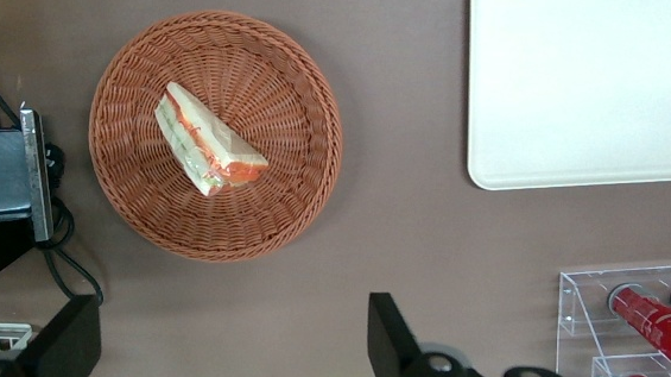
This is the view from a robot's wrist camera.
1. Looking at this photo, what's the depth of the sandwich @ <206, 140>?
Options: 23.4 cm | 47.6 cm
47.6 cm
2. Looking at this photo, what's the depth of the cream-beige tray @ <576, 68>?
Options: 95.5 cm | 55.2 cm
55.2 cm
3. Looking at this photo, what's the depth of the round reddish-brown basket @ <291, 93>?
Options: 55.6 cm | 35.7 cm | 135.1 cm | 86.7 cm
55.6 cm
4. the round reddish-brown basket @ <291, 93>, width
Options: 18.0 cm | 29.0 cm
29.0 cm
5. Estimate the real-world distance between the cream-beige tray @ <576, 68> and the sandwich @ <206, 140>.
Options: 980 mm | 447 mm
447 mm
